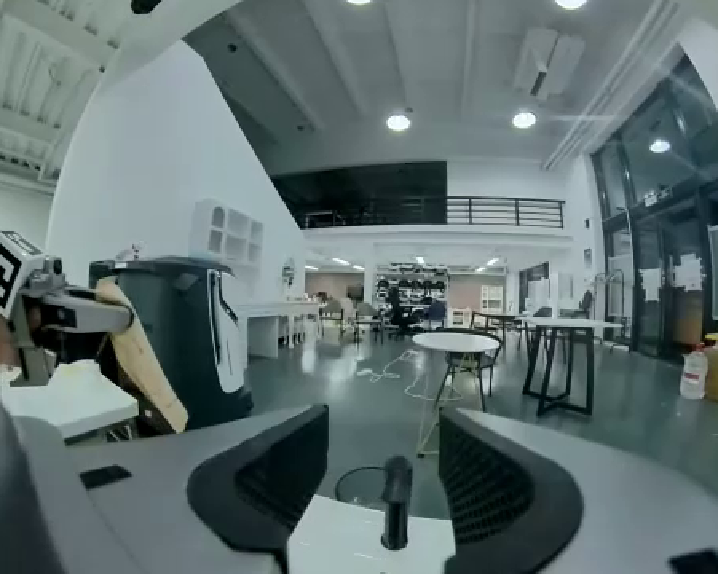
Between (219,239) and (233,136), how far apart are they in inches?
62.82

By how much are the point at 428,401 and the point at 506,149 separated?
702.0 centimetres

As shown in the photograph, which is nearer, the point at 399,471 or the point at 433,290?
the point at 399,471

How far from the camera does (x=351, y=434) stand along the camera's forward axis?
1.45 meters

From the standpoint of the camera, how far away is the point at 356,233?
257.43 inches

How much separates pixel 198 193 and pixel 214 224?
0.46 meters

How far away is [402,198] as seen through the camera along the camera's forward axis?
6.55m

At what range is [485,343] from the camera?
122.7 cm

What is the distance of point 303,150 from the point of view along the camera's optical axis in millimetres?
7097

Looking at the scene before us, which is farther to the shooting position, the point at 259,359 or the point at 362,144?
the point at 362,144

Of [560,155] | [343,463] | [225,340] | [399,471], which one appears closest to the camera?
[399,471]

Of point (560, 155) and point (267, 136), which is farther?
point (267, 136)

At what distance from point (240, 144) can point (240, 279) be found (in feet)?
6.47

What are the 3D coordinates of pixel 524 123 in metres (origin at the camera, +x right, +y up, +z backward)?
(3.636, 3.764, -4.049)

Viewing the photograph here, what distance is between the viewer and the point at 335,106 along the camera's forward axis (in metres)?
5.99

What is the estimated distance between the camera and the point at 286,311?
144.18 inches

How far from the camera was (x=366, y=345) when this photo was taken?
4431mm

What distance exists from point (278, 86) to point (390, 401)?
7548mm

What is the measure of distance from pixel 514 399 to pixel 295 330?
3532 mm

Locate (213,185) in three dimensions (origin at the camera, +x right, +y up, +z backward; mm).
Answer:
(-1873, 1278, -2721)

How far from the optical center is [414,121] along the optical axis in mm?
6131

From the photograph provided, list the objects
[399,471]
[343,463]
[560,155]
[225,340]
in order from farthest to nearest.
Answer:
1. [560,155]
2. [225,340]
3. [343,463]
4. [399,471]

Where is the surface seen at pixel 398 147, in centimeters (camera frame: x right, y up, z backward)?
(106.8, 407.1, -632.8)
